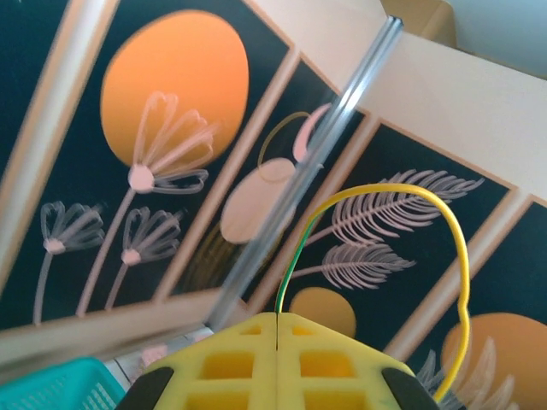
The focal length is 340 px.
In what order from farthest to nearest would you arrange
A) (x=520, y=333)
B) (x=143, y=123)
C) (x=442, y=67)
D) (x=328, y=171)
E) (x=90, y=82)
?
1. (x=328, y=171)
2. (x=442, y=67)
3. (x=520, y=333)
4. (x=143, y=123)
5. (x=90, y=82)

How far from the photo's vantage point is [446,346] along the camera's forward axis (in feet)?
2.324

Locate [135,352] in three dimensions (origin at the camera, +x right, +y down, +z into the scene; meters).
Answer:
(-0.316, 0.337, 0.778)

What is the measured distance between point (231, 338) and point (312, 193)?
833mm

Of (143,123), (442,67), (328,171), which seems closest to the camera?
(143,123)

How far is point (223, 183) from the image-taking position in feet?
2.320

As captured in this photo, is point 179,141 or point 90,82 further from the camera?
point 179,141

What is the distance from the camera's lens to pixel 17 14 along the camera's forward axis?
327mm

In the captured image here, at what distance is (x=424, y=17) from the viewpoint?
8.685 feet

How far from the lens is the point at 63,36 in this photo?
36.2 cm

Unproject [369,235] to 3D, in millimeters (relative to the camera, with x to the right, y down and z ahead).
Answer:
(234, 68, 810)

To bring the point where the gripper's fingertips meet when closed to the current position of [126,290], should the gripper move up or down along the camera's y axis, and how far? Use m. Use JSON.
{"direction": "down", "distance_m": 0.135}

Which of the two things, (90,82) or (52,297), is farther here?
(52,297)

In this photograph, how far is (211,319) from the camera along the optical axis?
1.003 m

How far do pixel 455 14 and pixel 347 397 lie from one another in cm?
344.6

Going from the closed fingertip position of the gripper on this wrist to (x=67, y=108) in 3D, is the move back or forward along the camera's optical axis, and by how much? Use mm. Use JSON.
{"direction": "forward", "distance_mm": 313}

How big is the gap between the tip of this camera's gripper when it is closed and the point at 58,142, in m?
0.439

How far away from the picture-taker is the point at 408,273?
75.7 centimetres

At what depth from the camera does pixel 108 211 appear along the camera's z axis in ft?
1.758

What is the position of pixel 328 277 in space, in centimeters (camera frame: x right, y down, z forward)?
(14.4, 17.8, 85.7)

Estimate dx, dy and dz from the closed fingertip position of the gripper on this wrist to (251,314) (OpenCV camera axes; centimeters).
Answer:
(-5.9, 27.5, 87.4)

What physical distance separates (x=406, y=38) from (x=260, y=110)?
41.8cm

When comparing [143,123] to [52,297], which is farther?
[52,297]

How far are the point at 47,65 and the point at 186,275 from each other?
54.4 cm

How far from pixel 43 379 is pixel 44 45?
461mm

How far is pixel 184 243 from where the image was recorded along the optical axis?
725 millimetres

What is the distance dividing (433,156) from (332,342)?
0.768 metres
